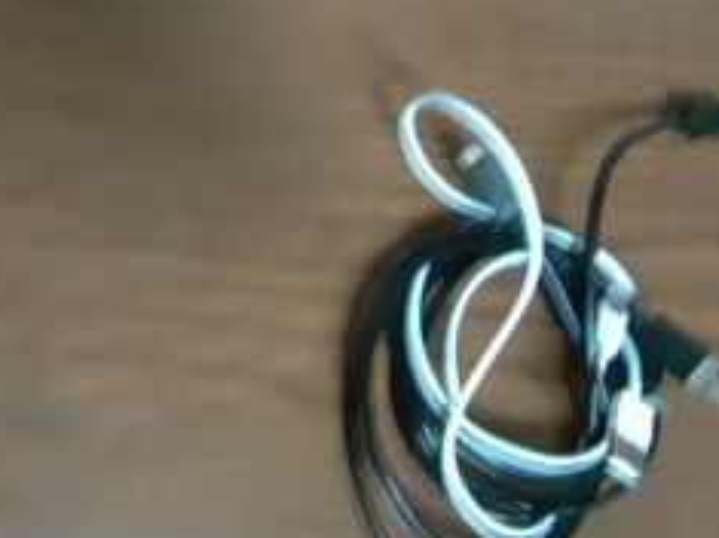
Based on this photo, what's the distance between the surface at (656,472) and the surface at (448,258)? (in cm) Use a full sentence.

The distance of the surface at (656,472) from the surface at (448,258) is about 11.8 centimeters.

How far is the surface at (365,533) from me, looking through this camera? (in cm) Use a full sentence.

The distance from the camera to the surface at (365,533) is 32.1 centimeters.

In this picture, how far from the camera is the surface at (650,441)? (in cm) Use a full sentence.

In this image, the depth of the surface at (650,441) is roughly 34.8 centimeters.

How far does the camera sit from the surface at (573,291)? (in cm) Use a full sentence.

From the viewpoint of this photo, the surface at (573,291) is 34.9 centimeters away.

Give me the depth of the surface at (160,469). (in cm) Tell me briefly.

The surface at (160,469) sits 29.6 centimeters from the camera.

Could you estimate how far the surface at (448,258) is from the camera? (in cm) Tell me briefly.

The camera depth at the surface at (448,258) is 33.3 centimeters.

